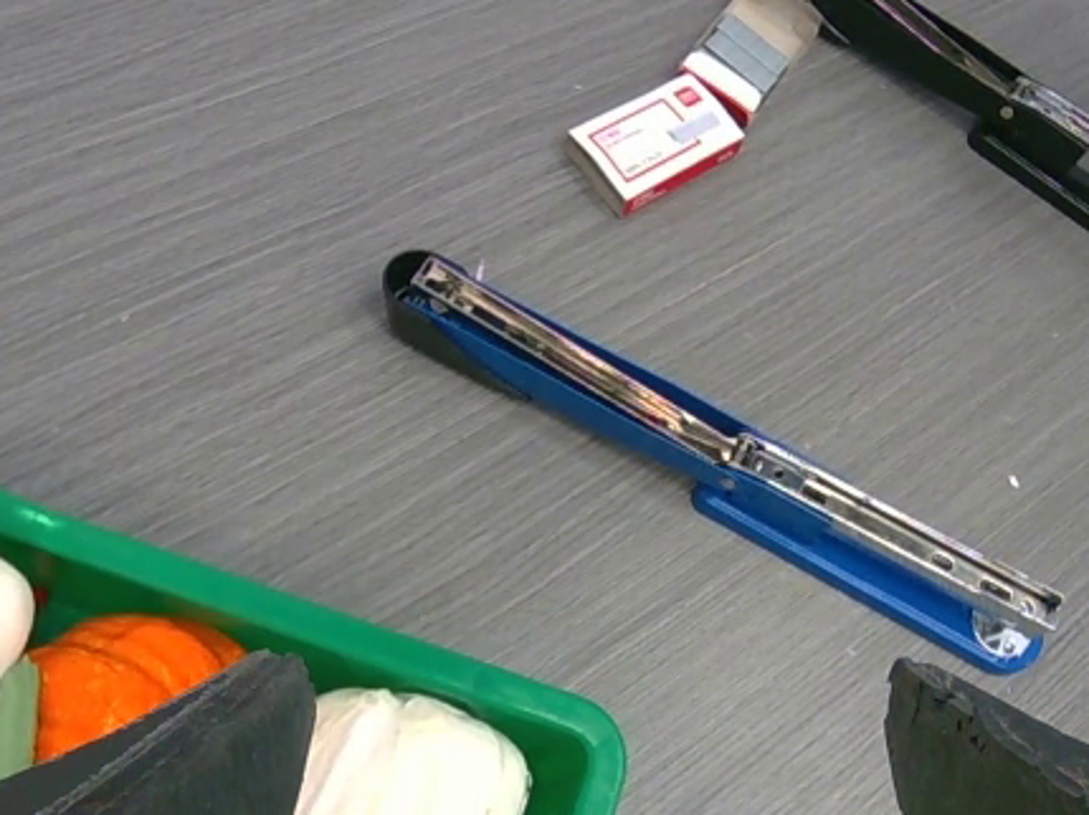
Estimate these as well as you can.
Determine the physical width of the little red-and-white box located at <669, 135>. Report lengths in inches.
about 1.6 in

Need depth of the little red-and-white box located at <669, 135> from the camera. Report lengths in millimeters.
about 417 mm

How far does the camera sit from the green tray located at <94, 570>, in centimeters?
about 26.7 cm

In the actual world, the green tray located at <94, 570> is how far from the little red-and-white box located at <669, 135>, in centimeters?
about 28.7 cm

